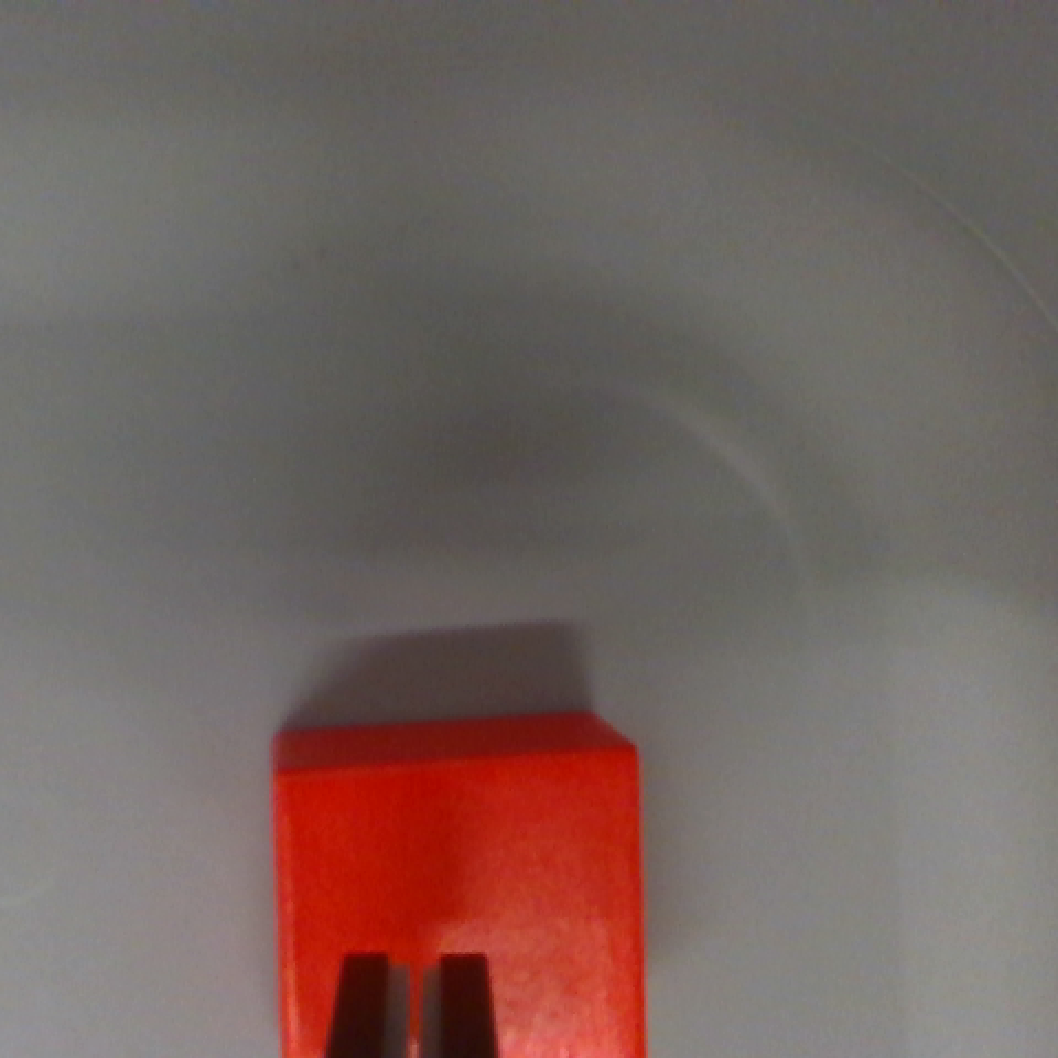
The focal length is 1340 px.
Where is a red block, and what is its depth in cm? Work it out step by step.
Position in the image: (461, 836)
Opposite edges: (277, 896), (641, 883)
Apparent span = √((641 − 277)² + (896 − 883)²) = 364 px
Actual span ≈ 4.4 cm
Depth = focal length × actual span ÷ apparent span = 1340 × 4.4 ÷ 364 = 16.2 cm
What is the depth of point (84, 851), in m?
0.174
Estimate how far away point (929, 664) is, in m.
0.182
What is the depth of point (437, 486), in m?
0.175
